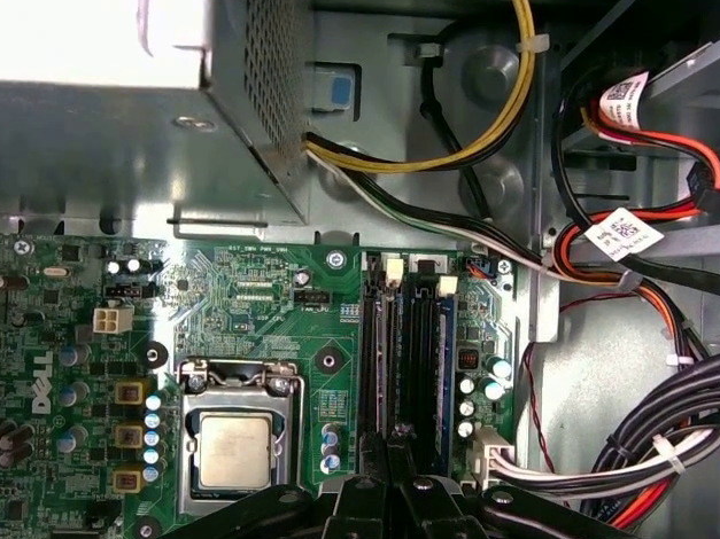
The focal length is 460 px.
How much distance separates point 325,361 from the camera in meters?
0.195

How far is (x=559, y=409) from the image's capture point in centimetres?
21.4

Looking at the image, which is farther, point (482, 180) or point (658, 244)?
point (482, 180)

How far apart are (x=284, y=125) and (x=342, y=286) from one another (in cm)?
8.8

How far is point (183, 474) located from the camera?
0.609 ft

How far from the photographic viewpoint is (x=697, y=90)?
136 mm

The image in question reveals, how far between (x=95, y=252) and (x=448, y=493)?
0.171 metres

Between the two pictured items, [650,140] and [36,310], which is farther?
[36,310]

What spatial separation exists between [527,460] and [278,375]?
0.394 feet

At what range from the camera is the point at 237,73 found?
0.068 m

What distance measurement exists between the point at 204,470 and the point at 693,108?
224 millimetres

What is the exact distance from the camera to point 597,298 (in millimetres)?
211

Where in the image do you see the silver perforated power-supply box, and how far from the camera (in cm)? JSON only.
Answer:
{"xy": [107, 131], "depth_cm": 7.3}

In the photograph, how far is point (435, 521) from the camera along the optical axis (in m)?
0.083

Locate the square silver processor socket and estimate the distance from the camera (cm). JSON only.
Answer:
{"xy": [234, 446], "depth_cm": 18.7}

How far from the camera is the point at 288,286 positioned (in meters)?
0.195

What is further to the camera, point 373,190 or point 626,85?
point 373,190

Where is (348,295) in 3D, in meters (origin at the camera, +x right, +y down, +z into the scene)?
(-0.005, 0.011, 0.196)

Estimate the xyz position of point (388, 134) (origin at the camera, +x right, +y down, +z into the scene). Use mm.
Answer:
(13, -62, 208)
